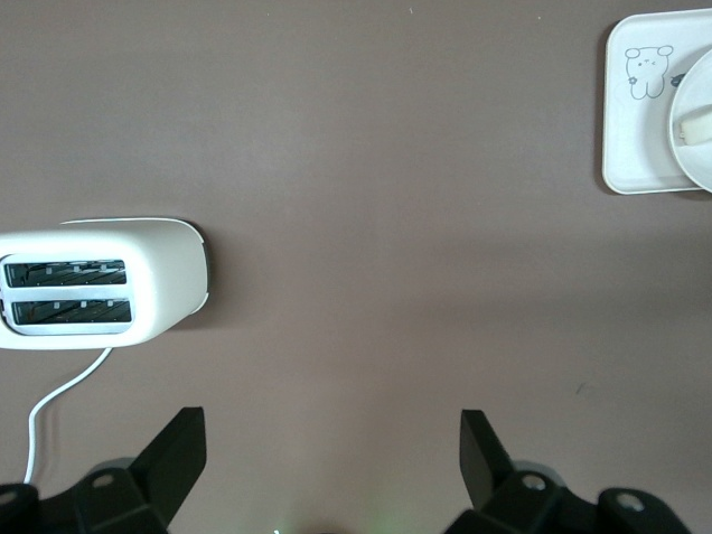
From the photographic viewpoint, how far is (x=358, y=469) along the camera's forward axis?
663 millimetres

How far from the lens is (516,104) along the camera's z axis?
56.6 cm

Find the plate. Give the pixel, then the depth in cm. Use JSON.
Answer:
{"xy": [691, 101], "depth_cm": 55.8}

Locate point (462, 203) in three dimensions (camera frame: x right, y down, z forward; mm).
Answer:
(145, -87, 590)

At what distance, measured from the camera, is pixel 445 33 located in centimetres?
55.2

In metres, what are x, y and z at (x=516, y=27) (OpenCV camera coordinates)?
(0.205, -0.305, 0.550)

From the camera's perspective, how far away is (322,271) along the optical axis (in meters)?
0.610

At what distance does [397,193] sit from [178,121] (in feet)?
1.009

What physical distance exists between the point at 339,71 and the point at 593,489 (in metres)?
0.723

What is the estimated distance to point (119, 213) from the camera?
1.969 ft

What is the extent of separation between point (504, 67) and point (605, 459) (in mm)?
592

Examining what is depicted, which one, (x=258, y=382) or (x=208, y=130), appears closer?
(x=208, y=130)

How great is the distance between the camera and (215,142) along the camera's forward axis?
581 millimetres

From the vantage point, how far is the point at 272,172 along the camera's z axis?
0.587 m

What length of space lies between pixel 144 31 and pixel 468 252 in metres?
0.514

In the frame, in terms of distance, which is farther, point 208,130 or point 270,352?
point 270,352

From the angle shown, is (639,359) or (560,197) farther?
(639,359)

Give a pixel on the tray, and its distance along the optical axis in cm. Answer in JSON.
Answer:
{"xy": [637, 133], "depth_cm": 56.5}

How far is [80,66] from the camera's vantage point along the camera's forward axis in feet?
1.861
